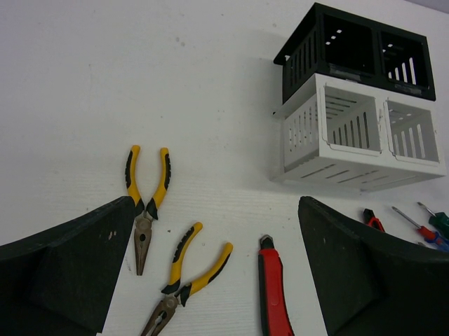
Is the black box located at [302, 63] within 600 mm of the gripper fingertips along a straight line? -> yes
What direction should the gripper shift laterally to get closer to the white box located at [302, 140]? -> right
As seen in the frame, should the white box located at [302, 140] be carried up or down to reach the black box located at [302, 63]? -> up
